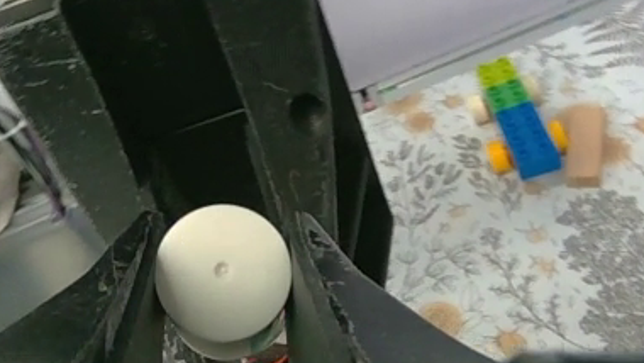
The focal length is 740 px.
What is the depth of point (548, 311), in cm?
51.9
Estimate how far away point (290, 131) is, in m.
0.161
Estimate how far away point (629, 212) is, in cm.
54.3
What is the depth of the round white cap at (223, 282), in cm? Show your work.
True size: about 2.5 cm
Edges: (223, 206), (223, 357)
Size in the image = 357 - 206 = 151 px
Depth = focal length * true size / size in the image = 740 * 2.5 / 151 = 12.3 cm
